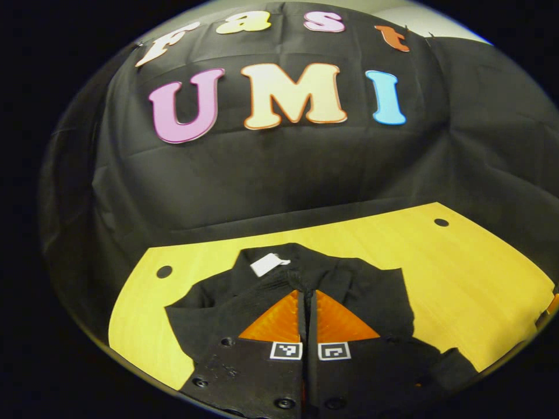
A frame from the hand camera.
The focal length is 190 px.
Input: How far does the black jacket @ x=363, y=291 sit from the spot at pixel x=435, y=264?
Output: The vector from the spot at pixel x=435, y=264 to the black jacket @ x=363, y=291 has a length of 7.6 inches.
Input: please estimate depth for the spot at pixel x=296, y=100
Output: The distance from the camera to the spot at pixel x=296, y=100 is 19.0 inches.
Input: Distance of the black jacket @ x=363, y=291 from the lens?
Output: Looking through the camera, the black jacket @ x=363, y=291 is about 9.6 inches away.
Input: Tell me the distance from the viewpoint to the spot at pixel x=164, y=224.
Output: In camera coordinates, the spot at pixel x=164, y=224 has a depth of 25.2 inches.
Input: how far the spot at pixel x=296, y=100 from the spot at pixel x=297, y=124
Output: The distance separating the spot at pixel x=296, y=100 and the spot at pixel x=297, y=124 is roughly 3.6 inches.
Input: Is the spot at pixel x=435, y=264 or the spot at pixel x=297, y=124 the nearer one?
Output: Between the spot at pixel x=435, y=264 and the spot at pixel x=297, y=124, the one more in the foreground is the spot at pixel x=435, y=264.
